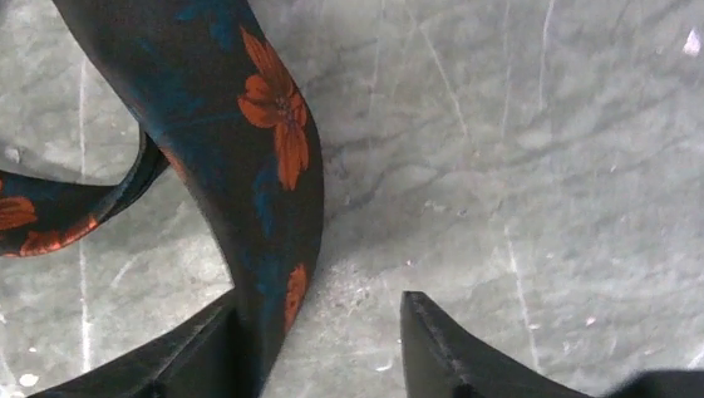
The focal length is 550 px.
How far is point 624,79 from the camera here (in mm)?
161

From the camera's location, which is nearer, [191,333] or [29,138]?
[191,333]

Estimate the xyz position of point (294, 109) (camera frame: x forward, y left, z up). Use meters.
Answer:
(0.151, 0.016, 0.024)

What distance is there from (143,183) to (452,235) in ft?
0.347

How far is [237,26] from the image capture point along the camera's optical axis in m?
0.138

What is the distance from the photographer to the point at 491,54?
0.164m

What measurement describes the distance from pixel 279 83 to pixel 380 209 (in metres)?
0.056

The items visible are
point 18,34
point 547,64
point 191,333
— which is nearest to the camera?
point 191,333

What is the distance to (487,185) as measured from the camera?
173 mm

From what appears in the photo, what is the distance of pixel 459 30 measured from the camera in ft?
0.539

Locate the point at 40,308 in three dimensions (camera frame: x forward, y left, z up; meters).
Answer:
(0.209, 0.123, -0.043)

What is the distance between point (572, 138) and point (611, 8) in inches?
1.47

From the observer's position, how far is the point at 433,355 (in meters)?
0.094

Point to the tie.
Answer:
(244,126)

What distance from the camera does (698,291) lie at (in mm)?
171

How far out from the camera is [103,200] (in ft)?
0.597

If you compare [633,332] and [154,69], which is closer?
[154,69]

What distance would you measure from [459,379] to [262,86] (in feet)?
0.289
